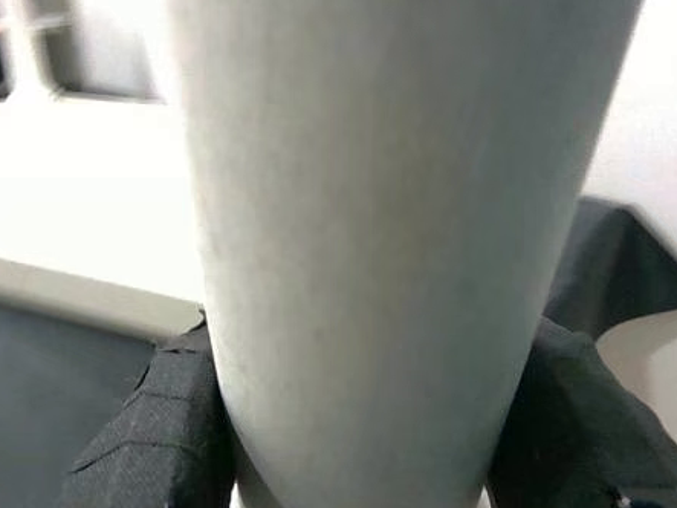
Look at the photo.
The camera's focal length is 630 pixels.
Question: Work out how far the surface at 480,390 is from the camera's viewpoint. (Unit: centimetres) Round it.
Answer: 6

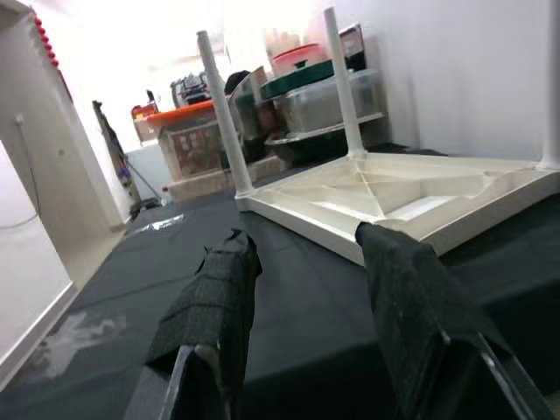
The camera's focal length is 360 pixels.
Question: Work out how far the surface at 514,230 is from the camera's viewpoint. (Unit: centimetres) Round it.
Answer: 46

